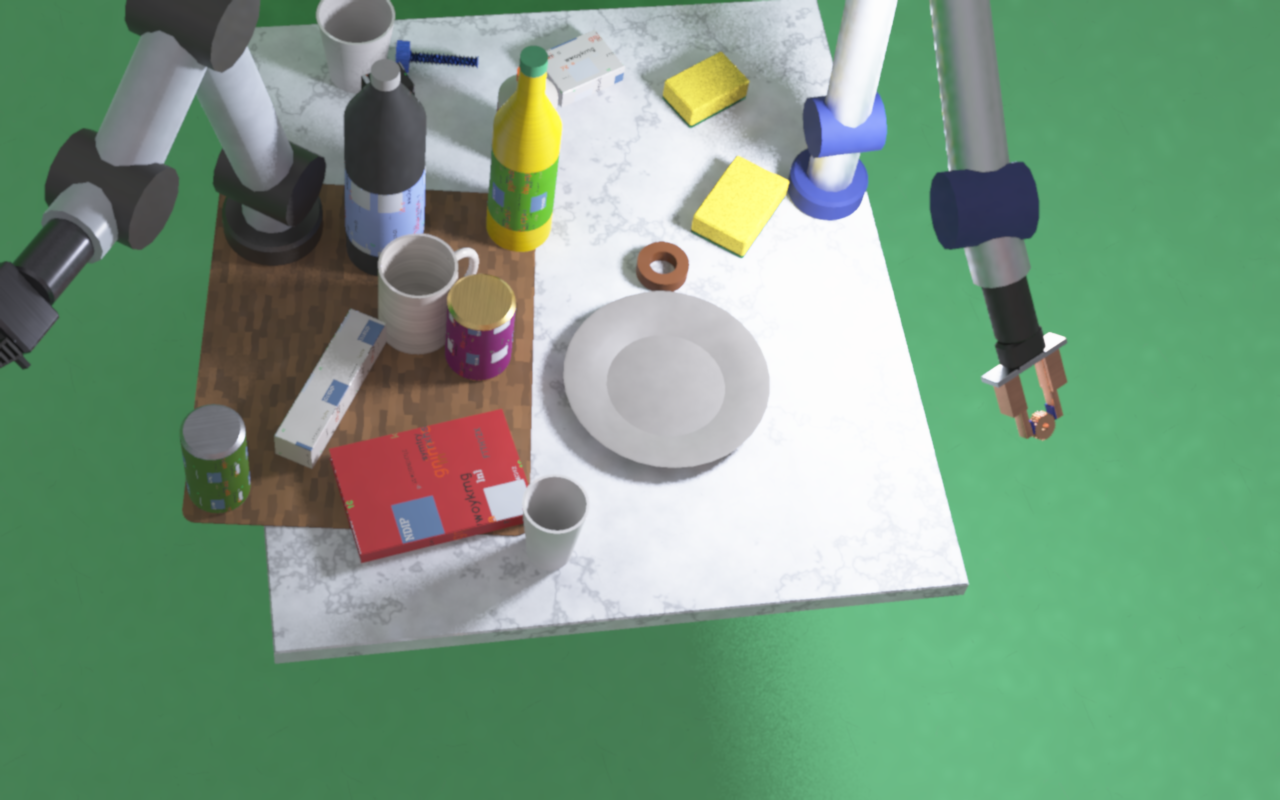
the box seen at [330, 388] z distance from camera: 2.38 m
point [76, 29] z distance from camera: 3.60 m
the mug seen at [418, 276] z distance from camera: 2.48 m
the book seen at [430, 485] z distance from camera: 2.35 m
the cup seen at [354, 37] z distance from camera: 2.66 m
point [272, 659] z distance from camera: 3.05 m
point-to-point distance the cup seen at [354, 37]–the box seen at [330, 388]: 0.51 m
